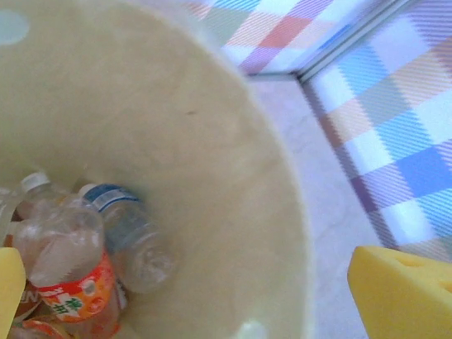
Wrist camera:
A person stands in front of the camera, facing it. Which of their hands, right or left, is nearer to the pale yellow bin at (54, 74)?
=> right
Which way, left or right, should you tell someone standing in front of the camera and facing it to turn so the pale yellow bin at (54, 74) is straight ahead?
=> right
